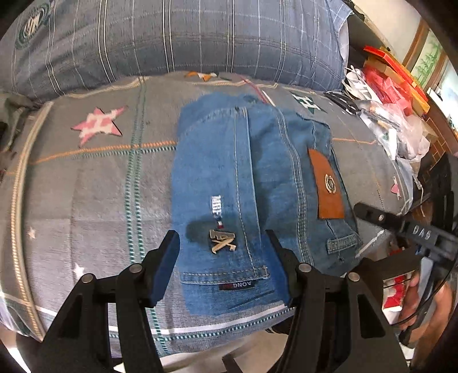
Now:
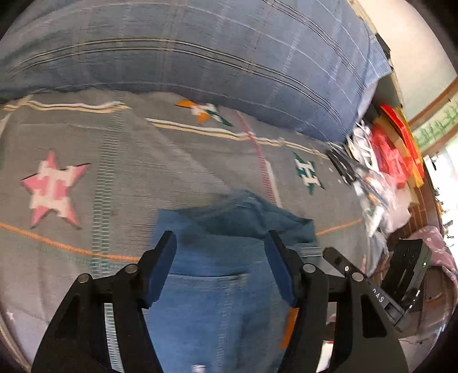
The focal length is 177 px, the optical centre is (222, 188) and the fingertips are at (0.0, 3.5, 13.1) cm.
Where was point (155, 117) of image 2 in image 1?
[171, 80]
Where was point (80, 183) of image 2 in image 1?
[120, 115]
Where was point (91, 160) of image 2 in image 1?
[128, 104]
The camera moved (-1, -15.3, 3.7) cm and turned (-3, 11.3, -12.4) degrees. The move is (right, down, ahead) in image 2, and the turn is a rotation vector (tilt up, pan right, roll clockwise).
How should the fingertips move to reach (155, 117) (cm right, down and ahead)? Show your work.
Same point in image 1: (171, 80)
Lens distortion: too large to triangulate
Estimated depth ≈ 23.4 cm
Right of the camera ≈ -9.9 cm
Down from the camera ≈ -10.5 cm
From the fingertips = (right, down, depth) - fingertips = (-9.9, -10.5, 23.4) - (0.0, 3.5, 13.1) = (-9.9, -14.0, 10.3) cm
Between the fingers? no
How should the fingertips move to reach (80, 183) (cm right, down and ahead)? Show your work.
Same point in image 1: (120, 115)
Lens distortion: too large to triangulate
Estimated depth ≈ 15.0 cm
Right of the camera ≈ -15.8 cm
Down from the camera ≈ -0.5 cm
From the fingertips = (right, down, depth) - fingertips = (-15.8, -0.5, 15.0) - (0.0, 3.5, 13.1) = (-15.8, -4.0, 1.9) cm
Between the fingers? no
